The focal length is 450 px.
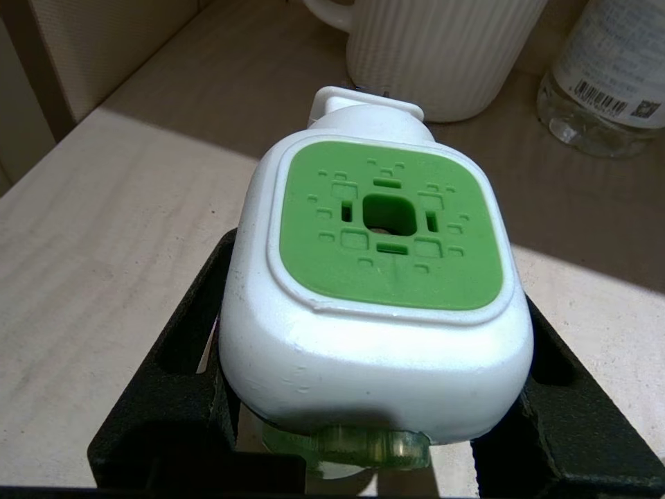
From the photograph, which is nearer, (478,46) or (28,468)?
(28,468)

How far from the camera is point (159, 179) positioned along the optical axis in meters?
0.18

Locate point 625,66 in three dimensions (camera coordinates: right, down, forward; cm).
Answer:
(13.0, -8.1, 20.4)

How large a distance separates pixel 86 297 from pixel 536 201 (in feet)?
0.64

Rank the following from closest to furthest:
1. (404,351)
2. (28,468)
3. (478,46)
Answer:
(404,351)
(28,468)
(478,46)

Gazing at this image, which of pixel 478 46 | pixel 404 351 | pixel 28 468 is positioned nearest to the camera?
pixel 404 351

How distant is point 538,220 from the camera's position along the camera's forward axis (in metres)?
0.21

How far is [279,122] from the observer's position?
0.715ft

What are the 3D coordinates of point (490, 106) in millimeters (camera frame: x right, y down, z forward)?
(88, -80, 255)

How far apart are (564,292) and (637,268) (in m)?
0.04

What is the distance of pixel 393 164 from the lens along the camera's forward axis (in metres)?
0.08

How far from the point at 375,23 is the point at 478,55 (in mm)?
49

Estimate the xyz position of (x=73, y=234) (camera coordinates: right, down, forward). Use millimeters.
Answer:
(-95, -5, 160)

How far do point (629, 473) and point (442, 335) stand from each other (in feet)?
0.10

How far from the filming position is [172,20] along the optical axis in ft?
0.80

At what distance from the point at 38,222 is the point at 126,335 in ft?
0.20

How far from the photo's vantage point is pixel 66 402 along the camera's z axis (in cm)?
12.6

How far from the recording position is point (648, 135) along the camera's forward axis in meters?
0.23

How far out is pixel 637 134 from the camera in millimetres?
227

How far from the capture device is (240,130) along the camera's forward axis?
0.21 metres

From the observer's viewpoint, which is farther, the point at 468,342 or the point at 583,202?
the point at 583,202

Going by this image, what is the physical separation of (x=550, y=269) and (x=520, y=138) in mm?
85

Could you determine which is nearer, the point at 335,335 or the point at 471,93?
the point at 335,335
